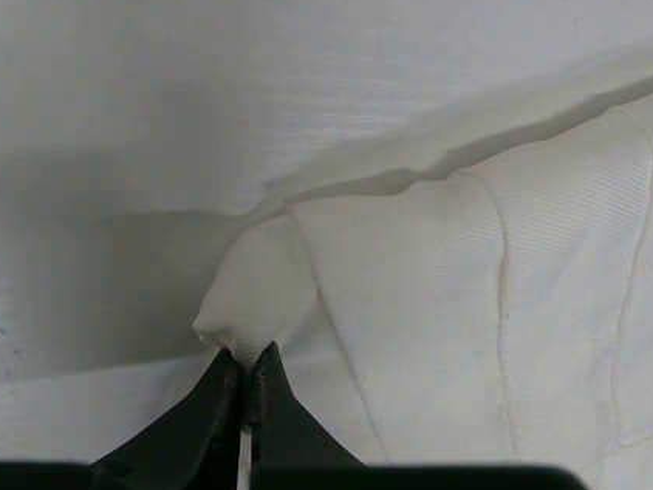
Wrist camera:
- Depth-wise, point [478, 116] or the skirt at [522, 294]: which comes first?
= point [478, 116]
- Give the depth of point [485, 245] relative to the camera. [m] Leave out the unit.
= 0.162
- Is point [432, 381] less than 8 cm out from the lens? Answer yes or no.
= no
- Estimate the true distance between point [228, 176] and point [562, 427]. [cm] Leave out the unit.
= 15.8
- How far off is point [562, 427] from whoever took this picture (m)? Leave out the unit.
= 0.218
